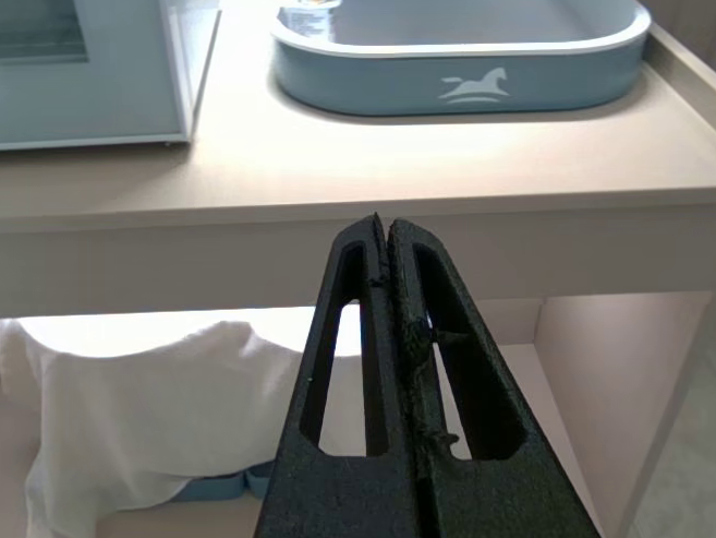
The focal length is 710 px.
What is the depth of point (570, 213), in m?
0.52
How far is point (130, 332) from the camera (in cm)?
76.7
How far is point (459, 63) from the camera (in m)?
0.57
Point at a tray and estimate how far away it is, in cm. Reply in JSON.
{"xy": [468, 25], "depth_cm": 77.3}
